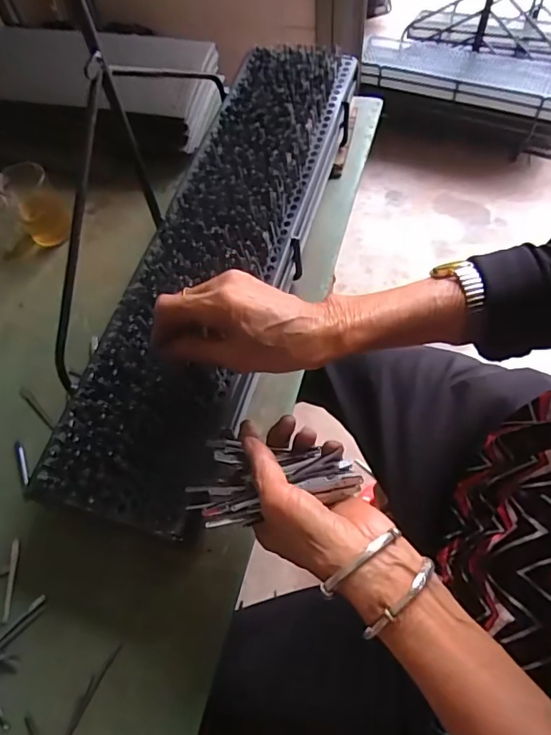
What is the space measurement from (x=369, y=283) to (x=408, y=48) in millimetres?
741

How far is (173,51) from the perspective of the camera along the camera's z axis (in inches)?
26.77

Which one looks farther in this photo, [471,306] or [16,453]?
[16,453]

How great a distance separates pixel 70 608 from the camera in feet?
1.295

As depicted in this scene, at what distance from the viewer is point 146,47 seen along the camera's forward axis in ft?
2.206

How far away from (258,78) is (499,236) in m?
1.025

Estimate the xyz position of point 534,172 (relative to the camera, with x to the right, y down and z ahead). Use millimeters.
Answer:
(734, -551, 1432)

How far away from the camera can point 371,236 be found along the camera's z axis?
1.364m

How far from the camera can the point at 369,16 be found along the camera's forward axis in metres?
2.046

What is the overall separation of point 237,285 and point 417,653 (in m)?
0.243

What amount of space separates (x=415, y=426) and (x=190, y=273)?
0.953 ft

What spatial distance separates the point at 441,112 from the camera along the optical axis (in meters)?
1.397

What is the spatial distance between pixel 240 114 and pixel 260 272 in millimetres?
216

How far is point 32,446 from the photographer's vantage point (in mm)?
467

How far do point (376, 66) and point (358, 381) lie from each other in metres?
1.315

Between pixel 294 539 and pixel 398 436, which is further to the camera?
pixel 398 436

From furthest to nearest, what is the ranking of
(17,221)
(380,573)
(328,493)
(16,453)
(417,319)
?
(17,221), (16,453), (417,319), (328,493), (380,573)

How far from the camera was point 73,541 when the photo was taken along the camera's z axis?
417 millimetres

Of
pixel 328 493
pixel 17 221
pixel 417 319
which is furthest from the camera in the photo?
pixel 17 221

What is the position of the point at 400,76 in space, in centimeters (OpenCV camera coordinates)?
(36.0, -84.3, 146.4)

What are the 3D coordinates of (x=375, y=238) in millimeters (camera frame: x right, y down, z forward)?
(274, -352, 1363)

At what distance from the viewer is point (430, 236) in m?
1.377

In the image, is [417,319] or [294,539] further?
[417,319]
